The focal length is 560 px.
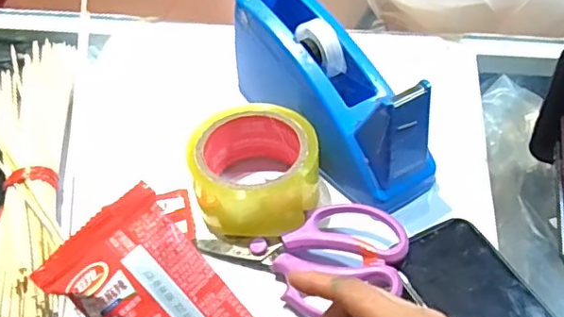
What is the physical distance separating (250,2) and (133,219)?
0.938ft

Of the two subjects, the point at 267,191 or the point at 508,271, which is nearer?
the point at 508,271

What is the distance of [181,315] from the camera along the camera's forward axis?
0.256m

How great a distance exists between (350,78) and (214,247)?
174 millimetres

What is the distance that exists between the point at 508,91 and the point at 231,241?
31.9 cm

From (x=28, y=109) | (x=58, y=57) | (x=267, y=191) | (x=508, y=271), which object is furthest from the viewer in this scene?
(x=58, y=57)

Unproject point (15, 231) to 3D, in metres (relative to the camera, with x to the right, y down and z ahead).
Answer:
(-0.196, 0.055, 0.423)

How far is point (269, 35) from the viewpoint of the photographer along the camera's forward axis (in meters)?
0.479

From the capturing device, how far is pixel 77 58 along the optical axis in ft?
1.991

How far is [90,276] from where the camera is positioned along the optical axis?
9.77 inches

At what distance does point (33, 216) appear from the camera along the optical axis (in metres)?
0.433

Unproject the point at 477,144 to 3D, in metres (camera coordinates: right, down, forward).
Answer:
(0.178, -0.012, 0.504)

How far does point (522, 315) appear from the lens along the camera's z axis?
14.29 inches

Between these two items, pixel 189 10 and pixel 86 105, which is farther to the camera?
pixel 189 10

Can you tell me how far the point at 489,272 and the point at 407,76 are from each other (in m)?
0.268

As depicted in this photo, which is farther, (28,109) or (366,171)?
(28,109)

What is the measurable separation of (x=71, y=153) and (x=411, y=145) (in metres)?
0.293

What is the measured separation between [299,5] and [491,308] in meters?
0.294

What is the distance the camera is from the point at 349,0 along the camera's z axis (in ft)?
3.795

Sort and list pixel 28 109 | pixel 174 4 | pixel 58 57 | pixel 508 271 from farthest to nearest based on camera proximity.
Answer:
pixel 174 4 > pixel 58 57 > pixel 28 109 > pixel 508 271

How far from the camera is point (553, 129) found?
448 mm

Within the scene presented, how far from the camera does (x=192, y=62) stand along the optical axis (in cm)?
59.2

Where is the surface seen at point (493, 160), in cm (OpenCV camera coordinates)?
(20.4, 0.2, 53.0)
